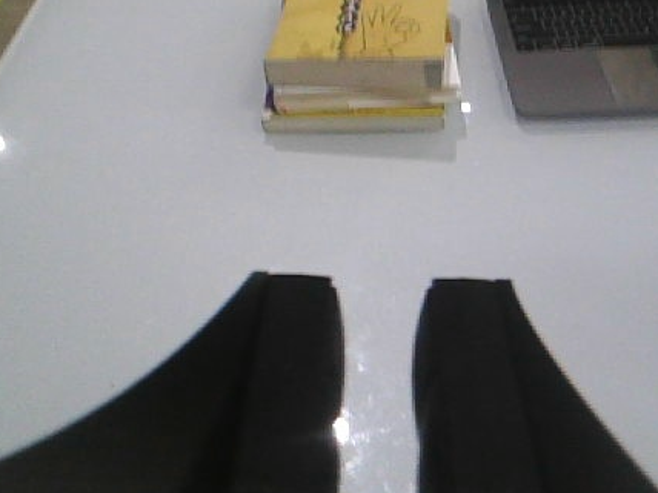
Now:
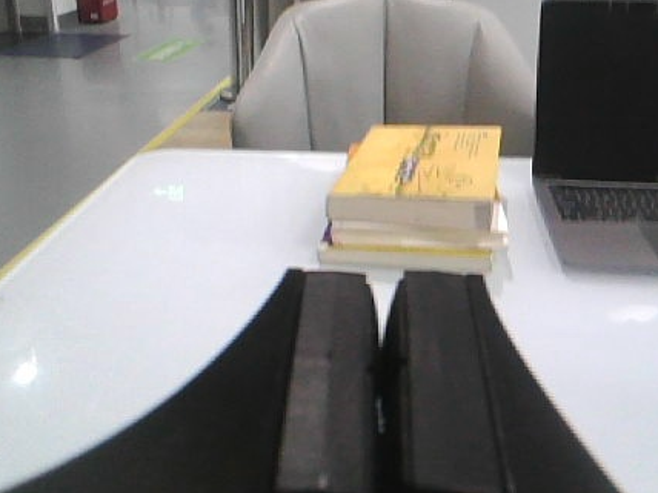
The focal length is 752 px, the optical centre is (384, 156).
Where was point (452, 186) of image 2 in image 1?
[399, 38]
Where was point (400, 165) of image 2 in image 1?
[341, 7]
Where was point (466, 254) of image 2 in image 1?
[418, 110]
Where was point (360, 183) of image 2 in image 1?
[298, 41]
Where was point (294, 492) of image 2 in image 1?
on the gripper
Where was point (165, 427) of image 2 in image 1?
on the gripper
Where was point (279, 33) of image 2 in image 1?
out of view
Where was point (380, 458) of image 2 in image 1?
on the gripper
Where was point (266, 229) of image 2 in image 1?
[204, 86]
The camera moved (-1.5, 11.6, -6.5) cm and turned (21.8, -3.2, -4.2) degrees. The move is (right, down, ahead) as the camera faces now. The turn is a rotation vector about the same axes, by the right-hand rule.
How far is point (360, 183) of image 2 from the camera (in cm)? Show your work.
In image 1: (298, 41)
Lens distortion: small
With the camera's turn undone = (298, 41) rotated by (-21.8, 3.2, 4.2) degrees = (338, 326)
Shift in y = 326 − 183 = 143 px
Pixels from centre = 326 − 156 = 170 px
Depth = (focal length × move down − pixels from centre × move ahead) / shift = (752 × 11.6 − 170 × (-6.5)) / 143 = (8723.2 − (-1105)) / 143 = 9828.2 / 143 = 68.7 cm
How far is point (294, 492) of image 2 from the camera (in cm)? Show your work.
In image 1: it moves with the camera, so can't triangulate
Estimated depth ≈ 7.1 cm
